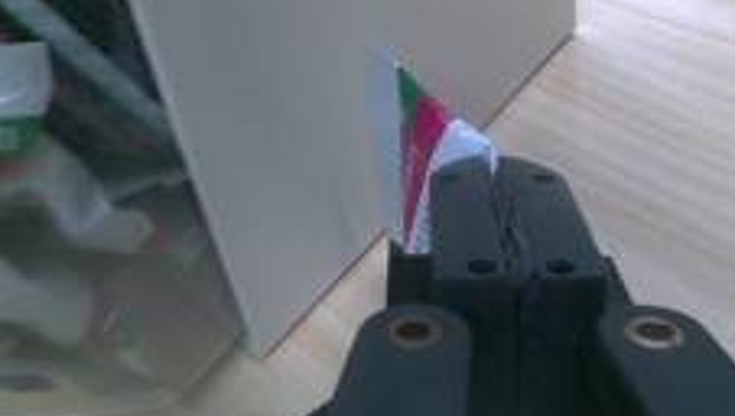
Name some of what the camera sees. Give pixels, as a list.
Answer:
- packet [411, 144]

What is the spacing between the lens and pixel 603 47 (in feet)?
0.625

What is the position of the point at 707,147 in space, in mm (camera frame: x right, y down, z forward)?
(82, -15, 164)

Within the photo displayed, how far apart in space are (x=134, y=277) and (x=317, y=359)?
0.150 ft

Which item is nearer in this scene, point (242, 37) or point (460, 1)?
point (242, 37)

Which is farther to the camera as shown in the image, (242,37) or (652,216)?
(652,216)

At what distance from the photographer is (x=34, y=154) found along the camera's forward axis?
0.366ft

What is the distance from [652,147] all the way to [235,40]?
0.346 ft

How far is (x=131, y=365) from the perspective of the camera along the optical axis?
0.491ft

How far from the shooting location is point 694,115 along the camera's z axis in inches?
6.71

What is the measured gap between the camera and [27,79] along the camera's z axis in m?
0.101

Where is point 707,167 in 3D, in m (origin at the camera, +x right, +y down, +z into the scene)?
(0.081, -0.010, 0.162)

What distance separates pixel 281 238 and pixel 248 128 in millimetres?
30

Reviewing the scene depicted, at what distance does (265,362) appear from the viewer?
167 mm

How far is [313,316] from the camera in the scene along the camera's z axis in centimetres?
16.9

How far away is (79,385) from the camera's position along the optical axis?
144 mm

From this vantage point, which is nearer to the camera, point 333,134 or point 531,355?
point 531,355
